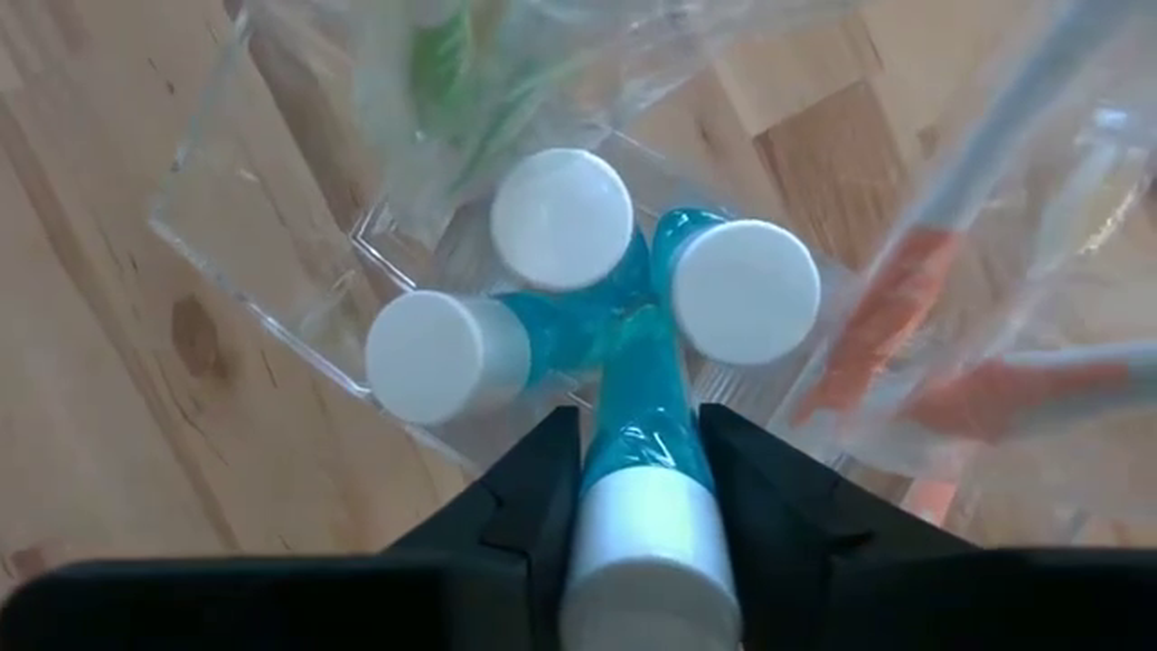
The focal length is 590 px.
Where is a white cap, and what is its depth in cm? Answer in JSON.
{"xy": [561, 210], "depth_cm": 9.6}
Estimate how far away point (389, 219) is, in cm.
19.4
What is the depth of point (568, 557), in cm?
7.4
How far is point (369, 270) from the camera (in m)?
0.20
